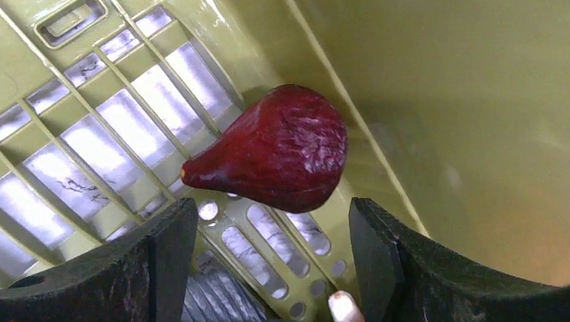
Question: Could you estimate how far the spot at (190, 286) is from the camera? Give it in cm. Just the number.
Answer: 15.5

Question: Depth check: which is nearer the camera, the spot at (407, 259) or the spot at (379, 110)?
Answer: spot at (407, 259)

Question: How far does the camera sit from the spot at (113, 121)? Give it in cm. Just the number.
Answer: 15.4

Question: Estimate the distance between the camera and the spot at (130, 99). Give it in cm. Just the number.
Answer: 15.5

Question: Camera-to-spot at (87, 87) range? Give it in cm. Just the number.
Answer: 14.7

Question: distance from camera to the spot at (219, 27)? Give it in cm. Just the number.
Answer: 16.5

